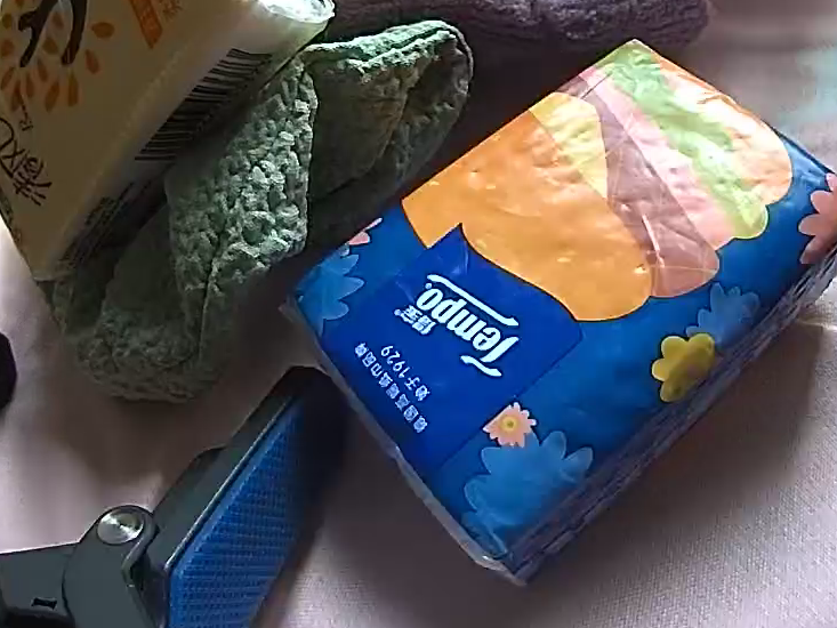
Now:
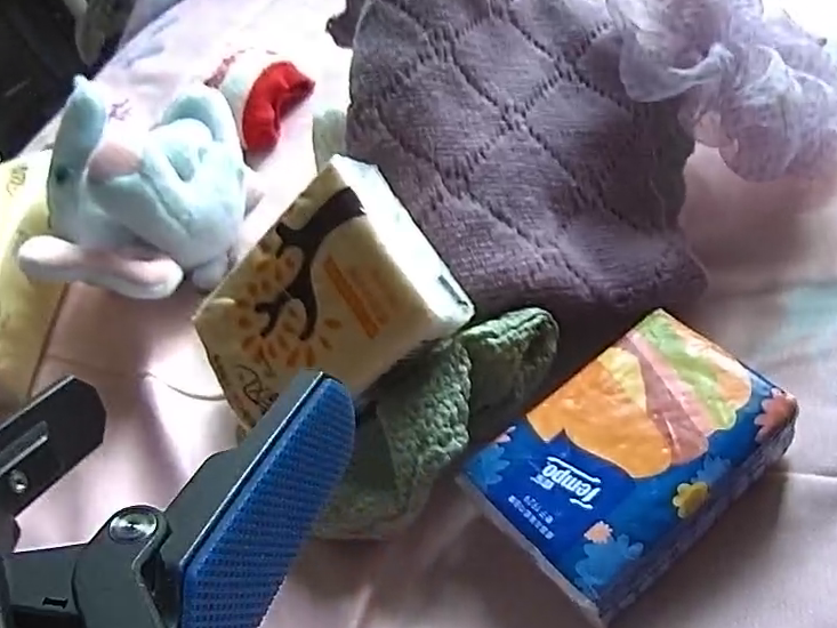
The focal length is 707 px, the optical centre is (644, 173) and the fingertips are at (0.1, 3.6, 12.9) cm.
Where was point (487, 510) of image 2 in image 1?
[324, 367]
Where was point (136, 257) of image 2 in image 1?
out of view
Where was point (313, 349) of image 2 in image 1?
[76, 77]
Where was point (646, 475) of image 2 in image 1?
[604, 317]
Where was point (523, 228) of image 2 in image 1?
out of view
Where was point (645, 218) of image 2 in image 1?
out of view
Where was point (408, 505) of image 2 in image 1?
[198, 346]
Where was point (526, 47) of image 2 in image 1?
out of view
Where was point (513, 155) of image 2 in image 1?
out of view
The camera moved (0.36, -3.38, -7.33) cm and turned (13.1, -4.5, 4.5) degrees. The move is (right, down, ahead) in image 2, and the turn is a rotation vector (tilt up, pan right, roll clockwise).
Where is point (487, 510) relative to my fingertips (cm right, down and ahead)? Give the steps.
In image 1: (324, 367)
Lens distortion: large, but it mostly cancels out here
Without the rotation = (324, 367) rotated by (-13.1, 4.5, -4.5) degrees = (385, 571)
Shift in x = 385 − 487 = -102 px
Pixels from centre = 385 − 644 = -259 px
Depth = (focal length × move right − pixels from centre × move ahead) / shift = (707 × 0.36 − (-259) × (-7.33)) / (-102) = (254.52 − 1898.47) / (-102) = -1643.95 / (-102) = 16.1 cm
Right of the camera ≈ -4.0 cm
Down from the camera ≈ 8.5 cm
From the fingertips = (right, down, depth) − fingertips = (-4.0, 8.5, 16.1) − (0.1, 3.6, 12.9) = (-4.1, 4.9, 3.2) cm
Between the fingers? no
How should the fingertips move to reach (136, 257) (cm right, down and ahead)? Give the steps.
In image 1: out of view, so can't triangulate
Depth by eye ≈ 21.3 cm
Right of the camera ≈ -19.0 cm
Down from the camera ≈ 3.2 cm
From the fingertips = (right, down, depth) − fingertips = (-19.0, 3.2, 21.3) − (0.1, 3.6, 12.9) = (-19.1, -0.4, 8.4) cm
Between the fingers? no
